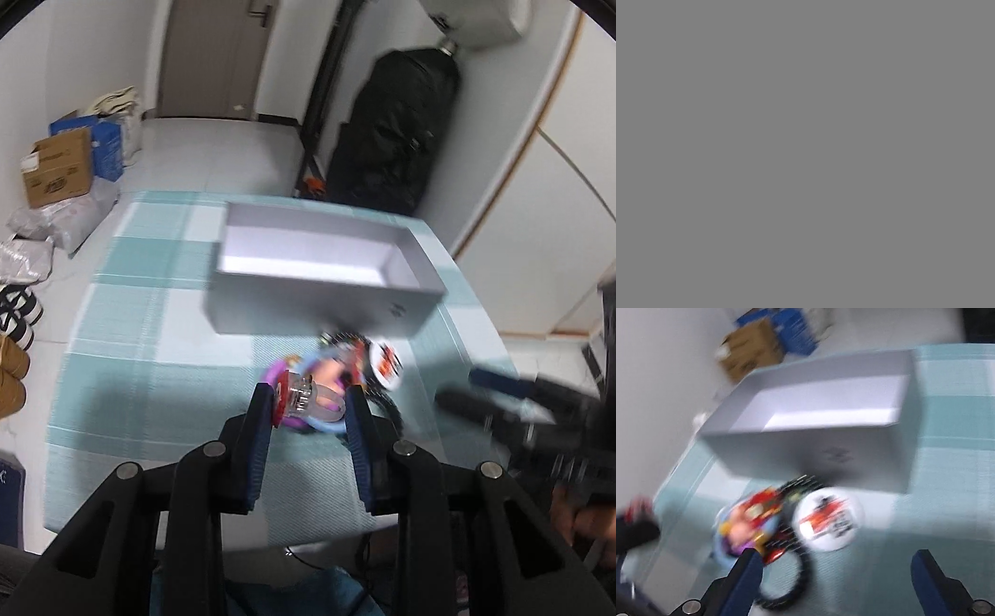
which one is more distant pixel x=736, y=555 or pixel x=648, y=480 pixel x=648, y=480
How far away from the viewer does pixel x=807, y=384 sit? 0.264 m
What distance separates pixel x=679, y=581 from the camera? 0.207 m
